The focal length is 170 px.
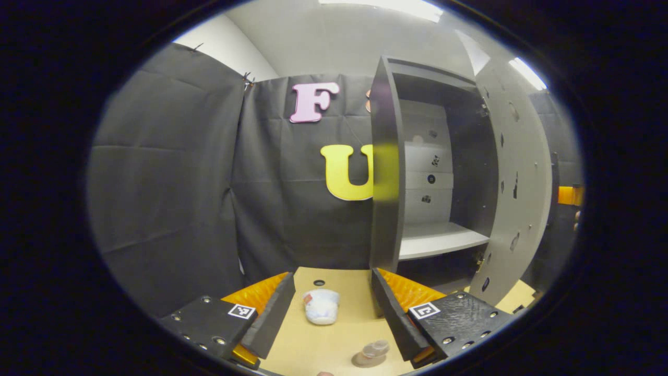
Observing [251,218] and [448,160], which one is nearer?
[448,160]

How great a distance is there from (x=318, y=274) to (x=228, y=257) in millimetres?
508

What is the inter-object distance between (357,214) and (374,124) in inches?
19.55

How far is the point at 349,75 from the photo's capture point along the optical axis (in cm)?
86.9

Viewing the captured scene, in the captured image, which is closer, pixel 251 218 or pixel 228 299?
pixel 228 299

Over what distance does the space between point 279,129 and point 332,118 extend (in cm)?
30.6

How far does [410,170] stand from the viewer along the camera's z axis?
64.6 centimetres

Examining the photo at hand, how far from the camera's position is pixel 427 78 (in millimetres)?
340

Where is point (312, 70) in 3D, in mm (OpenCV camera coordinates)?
(-305, -2072, 1883)

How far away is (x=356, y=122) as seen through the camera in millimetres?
861

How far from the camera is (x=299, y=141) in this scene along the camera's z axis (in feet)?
2.813

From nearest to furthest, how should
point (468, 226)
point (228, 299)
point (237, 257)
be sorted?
point (228, 299) → point (468, 226) → point (237, 257)

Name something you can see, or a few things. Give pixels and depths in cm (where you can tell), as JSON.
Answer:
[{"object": "wooden table", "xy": [313, 350]}, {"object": "small clear bottle", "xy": [373, 351]}, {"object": "grey cabinet", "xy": [386, 156], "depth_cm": 47.0}]

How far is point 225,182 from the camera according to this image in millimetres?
774

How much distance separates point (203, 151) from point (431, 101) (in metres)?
1.110

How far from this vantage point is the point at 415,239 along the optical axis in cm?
48.6

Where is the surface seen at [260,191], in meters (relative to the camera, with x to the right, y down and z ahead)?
(-0.389, 0.003, 0.837)

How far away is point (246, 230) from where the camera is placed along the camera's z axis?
2.719ft
